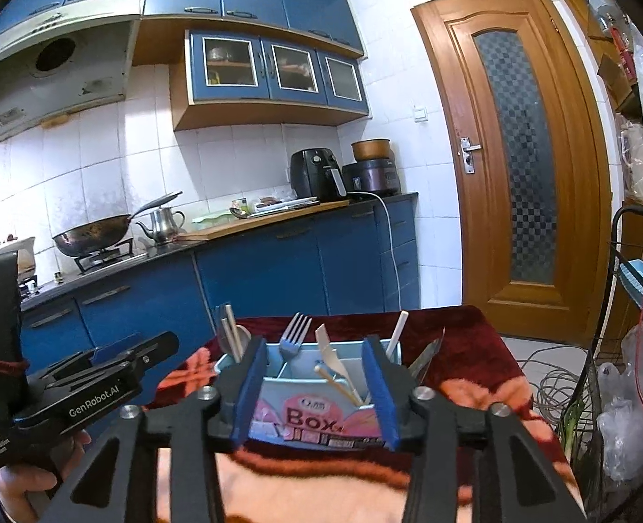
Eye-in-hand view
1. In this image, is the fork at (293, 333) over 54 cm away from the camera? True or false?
False.
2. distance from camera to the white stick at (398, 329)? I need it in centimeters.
~25.5 cm.
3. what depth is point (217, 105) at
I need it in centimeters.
~92.3 cm.
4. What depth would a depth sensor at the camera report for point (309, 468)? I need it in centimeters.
~22.0 cm.
